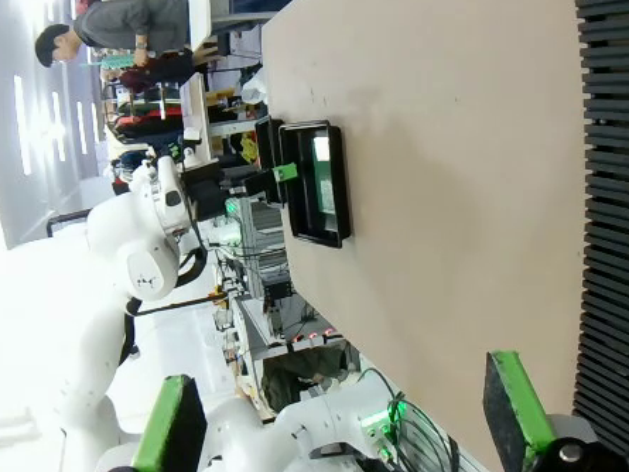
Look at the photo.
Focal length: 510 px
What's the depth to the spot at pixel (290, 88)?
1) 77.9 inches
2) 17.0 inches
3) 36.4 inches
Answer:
3)
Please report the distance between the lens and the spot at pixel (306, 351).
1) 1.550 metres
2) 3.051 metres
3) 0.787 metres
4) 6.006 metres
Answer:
2)
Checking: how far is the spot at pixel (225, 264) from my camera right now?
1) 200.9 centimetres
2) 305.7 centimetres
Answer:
2)
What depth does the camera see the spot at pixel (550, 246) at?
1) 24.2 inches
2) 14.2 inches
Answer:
2)
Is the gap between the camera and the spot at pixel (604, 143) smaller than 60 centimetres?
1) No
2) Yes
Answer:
2)
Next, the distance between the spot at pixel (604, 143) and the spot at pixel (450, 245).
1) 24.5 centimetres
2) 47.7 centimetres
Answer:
1)
